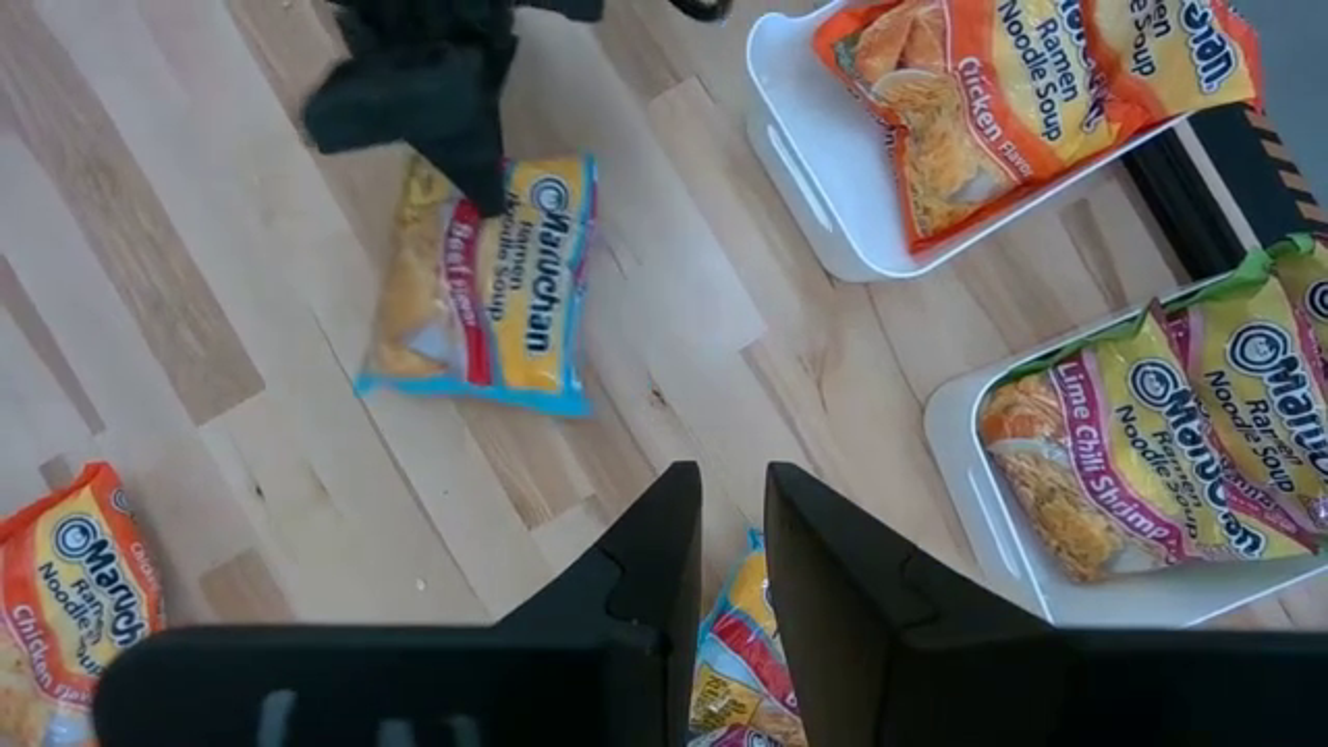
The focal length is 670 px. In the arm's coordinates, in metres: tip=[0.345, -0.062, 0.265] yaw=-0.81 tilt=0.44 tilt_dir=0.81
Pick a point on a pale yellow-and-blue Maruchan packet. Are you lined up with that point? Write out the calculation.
Pale yellow-and-blue Maruchan packet: at (488, 281)
Spot straight below the gripper: (703, 448)
Gap right in the picture ~ -0.114 m
Gap up in the picture ~ 0.088 m
Picture right, in the arm's axes = (cos(yaw), sin(yaw)) = (cos(-0.81), sin(-0.81)) = (0.689, -0.724)
Picture up, in the arm's axes = (-sin(yaw), cos(yaw)) = (0.724, 0.689)
Move = gap right * picture right + gap up * picture up = -0.114 * (0.689, -0.724) + 0.088 * (0.724, 0.689) = (-0.015, 0.143) m
New position = tip + move = (0.345, -0.062) + (-0.015, 0.143) = (0.330, 0.081) m
Distance to move = sqrt((-0.015)**2 + 0.143**2) = 0.144 m
Lined up (within 0.02 m)? 0.144 >= 0.02, so no
